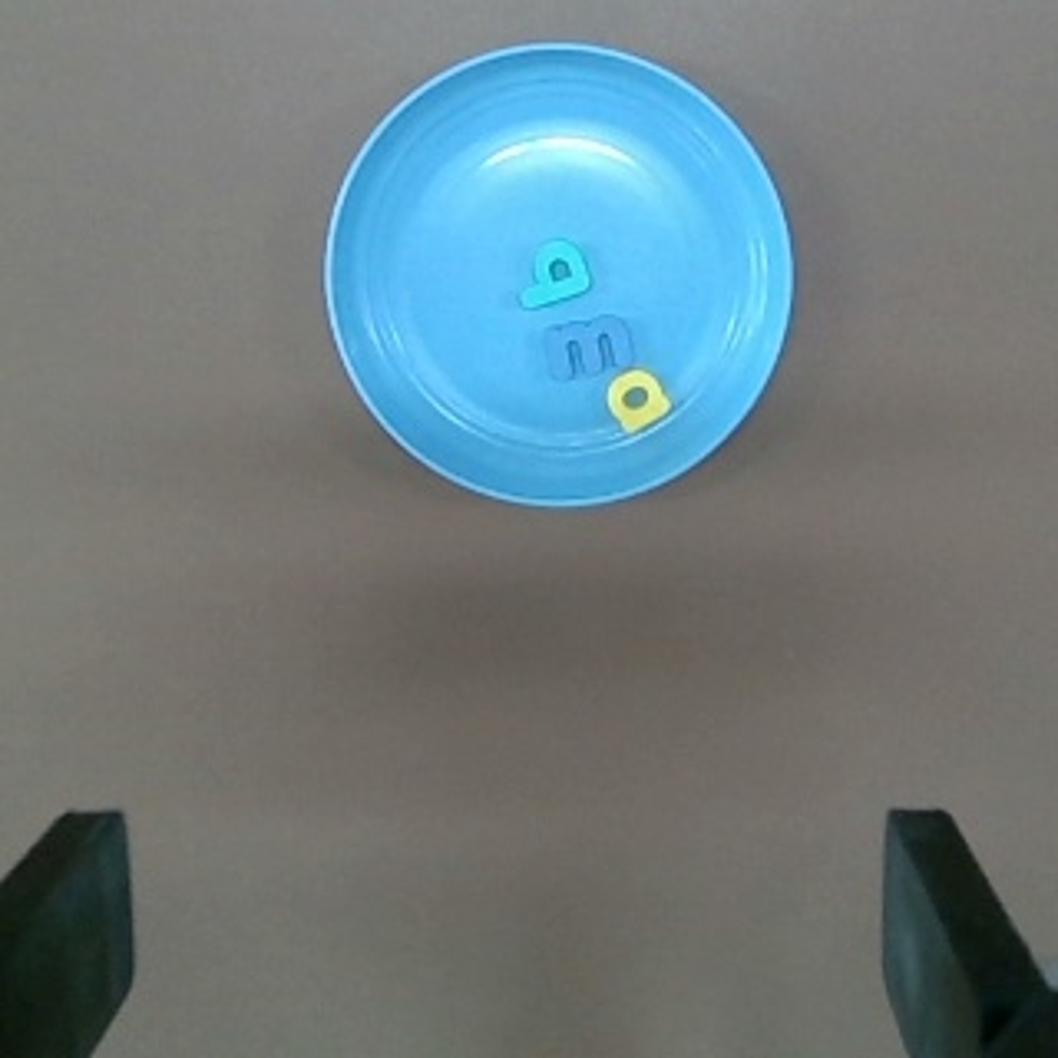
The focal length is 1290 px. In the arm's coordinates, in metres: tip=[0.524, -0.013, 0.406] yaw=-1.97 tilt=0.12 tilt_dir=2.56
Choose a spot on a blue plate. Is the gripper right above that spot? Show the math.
Blue plate: pixel (557, 256)
Going straight down, the gripper lands at: (587, 310)
Offset right in the picture ≈ -0.013 m
Offset up in the picture ≈ 0.025 m
Picture right, in the arm's axes = (cos(yaw), sin(yaw)) = (cos(-1.97), sin(-1.97)) = (-0.389, -0.921)
Picture up, in the arm's axes = (-sin(yaw), cos(yaw)) = (0.921, -0.389)
Move = offset right × picture right + offset up × picture up = -0.013 × (-0.389, -0.921) + 0.025 × (0.921, -0.389) = (0.028, 0.002) m
Goal = tip + move = (0.524, -0.013) + (0.028, 0.002) = (0.552, -0.011) m
Distance to move = √(0.028² + 0.002²) = 0.028 m
Lined up (within 0.02 m)? 0.028 ≥ 0.02, so no
